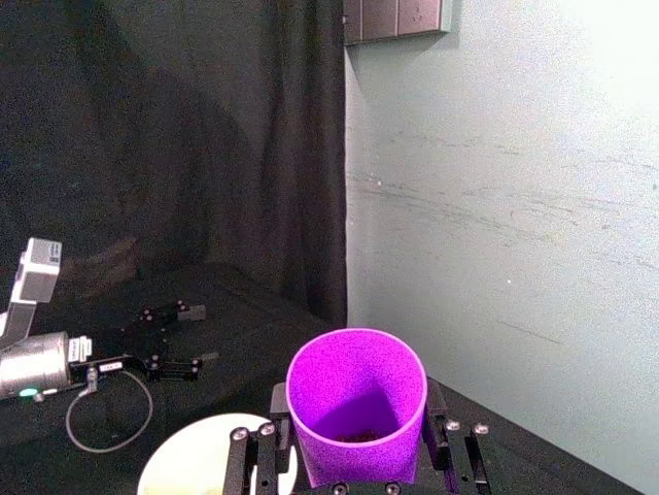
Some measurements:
what is distance of the surface at x=510, y=453 to the camera
Report lengths in centimeters.
44.4 cm

Of the surface at x=168, y=133 and the surface at x=356, y=292, is the latter farther from the camera?
Yes

Which is closer to the camera if you compare the surface at x=571, y=405 and the surface at x=54, y=355?
The surface at x=54, y=355

How far away does the surface at x=315, y=241 sit from the point where this was shot? Report lengths in centimeters.
98.7 cm

How far away from the viewer does the surface at x=79, y=269 sit? Report lengths in centimeters.
77.8 cm

The surface at x=571, y=405 to the surface at x=168, y=133, how far? Report lengths in centimeters.
91.5 cm

The surface at x=510, y=453 to the surface at x=315, y=241, how far? Report lengths in centimeters.
63.8 cm

